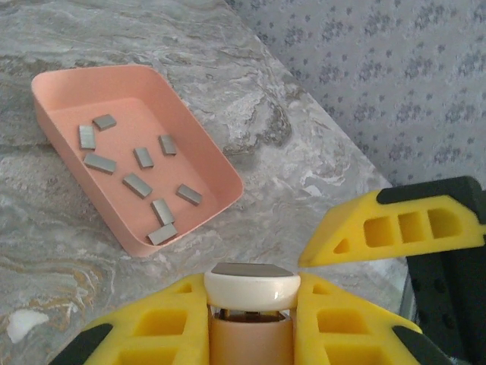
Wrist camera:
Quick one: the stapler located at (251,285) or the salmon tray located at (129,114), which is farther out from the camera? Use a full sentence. Comparing the salmon tray located at (129,114) with the stapler located at (251,285), the object at greater depth is the salmon tray.
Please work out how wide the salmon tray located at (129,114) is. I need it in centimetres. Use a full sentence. The span of the salmon tray located at (129,114) from edge to edge is 18.4 cm.
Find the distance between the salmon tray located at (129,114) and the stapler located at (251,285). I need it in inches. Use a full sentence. The straight-line distance between the salmon tray located at (129,114) and the stapler located at (251,285) is 12.0 in.
